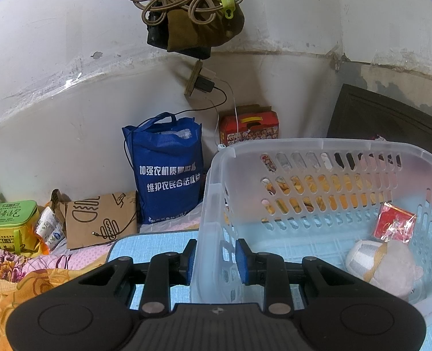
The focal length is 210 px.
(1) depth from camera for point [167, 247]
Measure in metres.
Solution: around 0.270 metres
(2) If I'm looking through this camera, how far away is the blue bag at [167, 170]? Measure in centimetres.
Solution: around 68.6 centimetres
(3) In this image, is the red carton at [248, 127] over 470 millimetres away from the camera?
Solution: yes
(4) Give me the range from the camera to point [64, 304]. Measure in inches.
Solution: around 1.9 inches
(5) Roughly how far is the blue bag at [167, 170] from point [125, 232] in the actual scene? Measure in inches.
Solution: around 10.9 inches
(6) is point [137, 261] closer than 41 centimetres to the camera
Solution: yes
